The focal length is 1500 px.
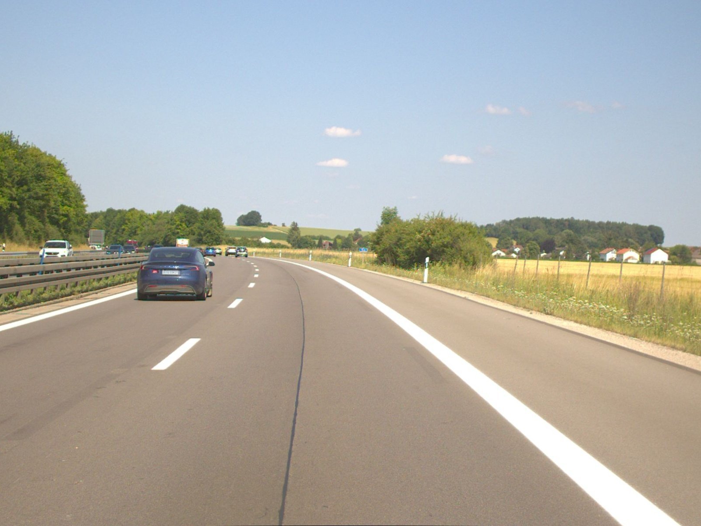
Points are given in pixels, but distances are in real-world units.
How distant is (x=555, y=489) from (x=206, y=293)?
95.9 feet

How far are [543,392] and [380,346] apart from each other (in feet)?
22.0

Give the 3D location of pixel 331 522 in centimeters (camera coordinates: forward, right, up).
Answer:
(809, -10, -139)

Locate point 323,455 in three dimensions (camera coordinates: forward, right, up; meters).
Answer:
(10.72, -0.19, -1.37)

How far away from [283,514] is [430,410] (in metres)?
5.41

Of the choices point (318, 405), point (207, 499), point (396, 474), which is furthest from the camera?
point (318, 405)

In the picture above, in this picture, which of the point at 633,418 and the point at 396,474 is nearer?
the point at 396,474

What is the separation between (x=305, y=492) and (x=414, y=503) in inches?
32.3

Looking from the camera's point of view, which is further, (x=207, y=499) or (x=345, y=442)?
(x=345, y=442)

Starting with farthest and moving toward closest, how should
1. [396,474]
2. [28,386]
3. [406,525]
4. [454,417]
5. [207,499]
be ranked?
[28,386] → [454,417] → [396,474] → [207,499] → [406,525]

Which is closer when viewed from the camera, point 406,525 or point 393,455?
point 406,525

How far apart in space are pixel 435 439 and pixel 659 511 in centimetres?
330

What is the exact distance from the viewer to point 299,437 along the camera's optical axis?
38.6 feet

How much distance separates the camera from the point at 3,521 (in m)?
8.16

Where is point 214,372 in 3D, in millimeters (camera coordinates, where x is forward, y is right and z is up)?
(17599, -1599, -1279)

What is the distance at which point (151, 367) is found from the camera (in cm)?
1815

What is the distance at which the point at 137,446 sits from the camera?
441 inches

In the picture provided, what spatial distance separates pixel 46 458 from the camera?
35.0ft

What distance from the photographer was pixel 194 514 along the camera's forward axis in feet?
27.7

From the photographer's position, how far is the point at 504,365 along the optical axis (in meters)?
18.7

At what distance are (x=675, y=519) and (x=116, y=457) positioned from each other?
413 centimetres

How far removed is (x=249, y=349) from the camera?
21.2 m

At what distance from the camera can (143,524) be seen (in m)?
8.05
